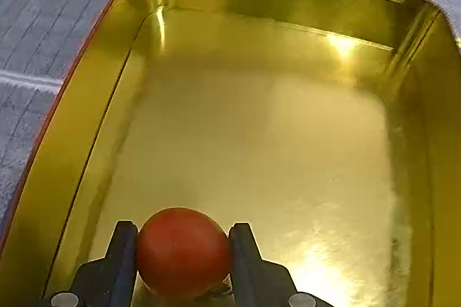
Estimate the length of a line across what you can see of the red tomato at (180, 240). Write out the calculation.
Real span ~ 2.9 cm
Endpoints: (175, 207), (189, 298)
Apparent span = sqrt((189 - 175)**2 + (298 - 207)**2) = 92 px
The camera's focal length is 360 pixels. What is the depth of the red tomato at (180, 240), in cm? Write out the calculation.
Distance = focal length * real span / apparent span = 360 * 2.9 / 92 = 11.3 cm
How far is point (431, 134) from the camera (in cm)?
17.0
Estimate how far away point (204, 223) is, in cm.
10.9
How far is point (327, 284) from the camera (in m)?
0.141
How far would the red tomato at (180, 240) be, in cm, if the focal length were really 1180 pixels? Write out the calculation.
Distance = focal length * real span / apparent span = 1180 * 2.9 / 92 = 37.2 cm
